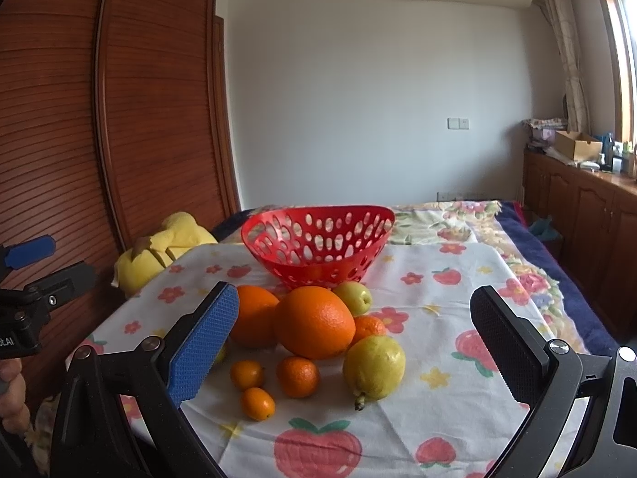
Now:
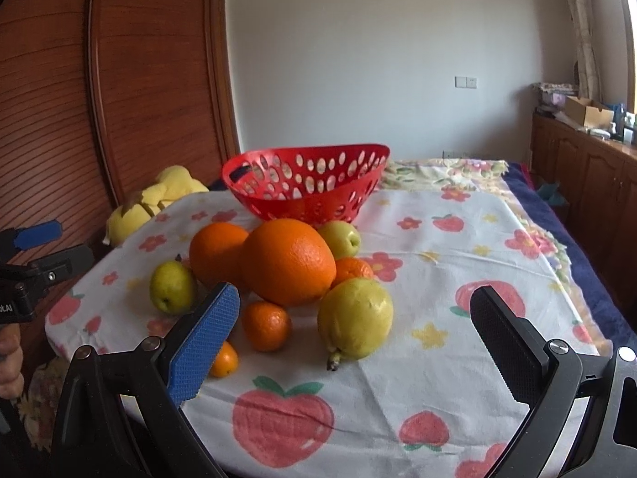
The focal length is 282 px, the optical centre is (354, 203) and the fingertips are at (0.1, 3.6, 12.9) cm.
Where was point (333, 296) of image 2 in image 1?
[356, 351]
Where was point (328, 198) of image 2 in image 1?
[342, 263]
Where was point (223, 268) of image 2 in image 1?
[256, 328]
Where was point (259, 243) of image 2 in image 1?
[290, 308]
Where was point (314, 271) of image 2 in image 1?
[339, 331]
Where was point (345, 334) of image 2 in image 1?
[369, 382]
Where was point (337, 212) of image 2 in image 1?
[350, 274]
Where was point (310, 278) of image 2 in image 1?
[336, 337]
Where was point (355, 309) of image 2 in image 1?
[376, 362]
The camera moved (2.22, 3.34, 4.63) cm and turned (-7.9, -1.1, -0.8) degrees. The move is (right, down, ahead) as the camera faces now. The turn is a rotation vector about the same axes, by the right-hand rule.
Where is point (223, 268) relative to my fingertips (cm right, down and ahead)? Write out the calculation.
Match in image 1: (256, 328)
Lens distortion: large, but it mostly cancels out here
Without the rotation = (256, 328) rotated by (7.9, 1.1, 0.8) degrees = (265, 282)
Parallax in x = 265 − 223 = 42 px
Pixels from centre = 265 − 354 = -89 px
Depth = (focal length × move right − pixels from centre × move ahead) ÷ parallax = (282 × 2.22 − (-89) × 4.63) ÷ 42 = (626.04 − (-412.07)) ÷ 42 = 1038.11 ÷ 42 = 24.7 cm
Right of the camera ≈ -12.6 cm
Down from the camera ≈ 6.3 cm
From the fingertips = (right, down, depth) − fingertips = (-12.6, 6.3, 24.7) − (0.1, 3.6, 12.9) = (-12.7, 2.7, 11.8) cm
Between the fingers? no
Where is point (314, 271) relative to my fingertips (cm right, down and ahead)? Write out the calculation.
Match in image 1: (339, 331)
Lens distortion: small
Without the rotation = (339, 331) rotated by (7.9, 1.1, 0.8) degrees = (344, 286)
Parallax in x = 344 − 314 = 30 px
Pixels from centre = 344 − 354 = -10 px
Depth = (focal length × move right − pixels from centre × move ahead) ÷ parallax = (282 × 2.22 − (-10) × 4.63) ÷ 30 = (626.04 − (-46.3)) ÷ 30 = 672.34 ÷ 30 = 22.4 cm
Right of the camera ≈ -3.3 cm
Down from the camera ≈ 5.5 cm
From the fingertips = (right, down, depth) − fingertips = (-3.3, 5.5, 22.4) − (0.1, 3.6, 12.9) = (-3.4, 1.9, 9.5) cm
Between the fingers? no
